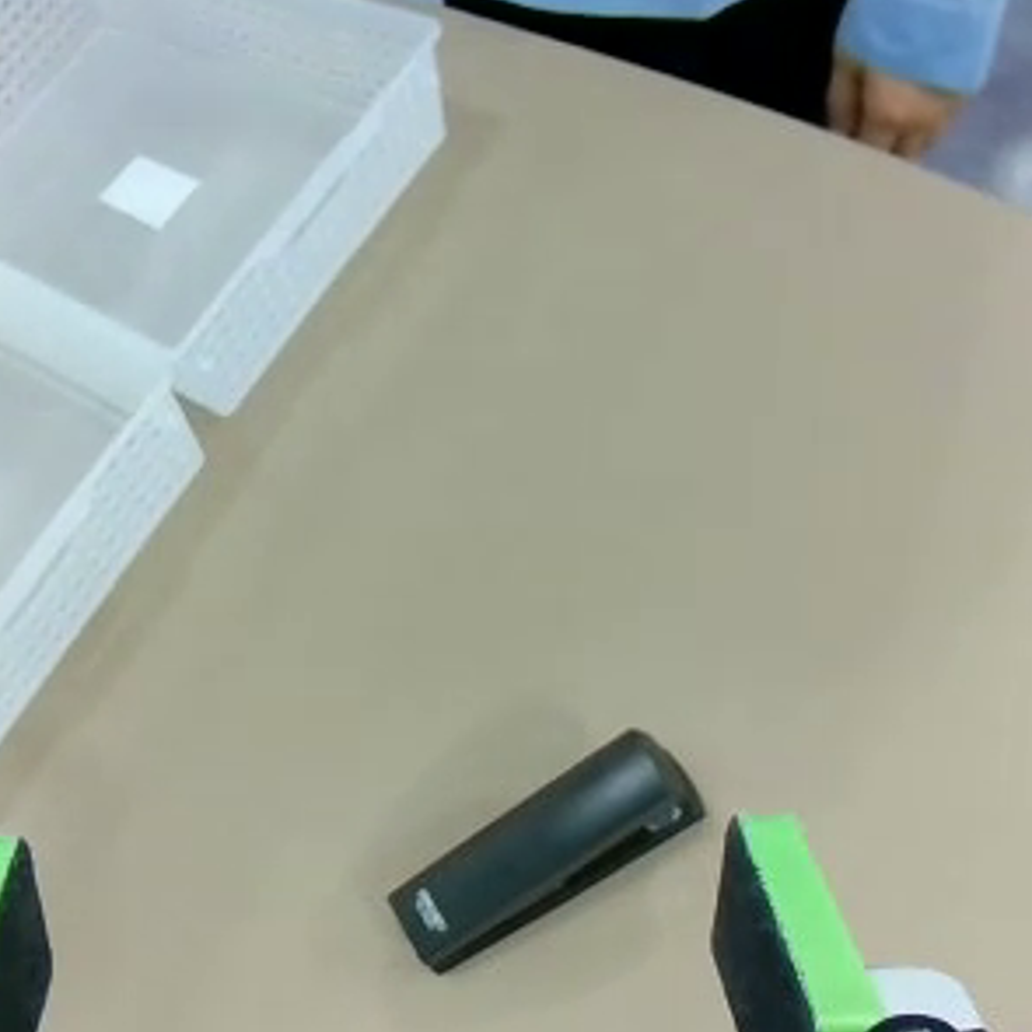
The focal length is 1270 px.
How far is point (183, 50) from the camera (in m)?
0.718
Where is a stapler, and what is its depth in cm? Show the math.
Location: (543, 844)
Opposite edges: (405, 939), (680, 765)
Span in pixels = sqrt((680 - 405)**2 + (939 - 765)**2) = 325 px
True span ~ 11.6 cm
Distance from the camera = focal length * true span / span in pixels = 1270 * 11.6 / 325 = 45.3 cm
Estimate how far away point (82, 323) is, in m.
0.552
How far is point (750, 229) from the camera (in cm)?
57.2
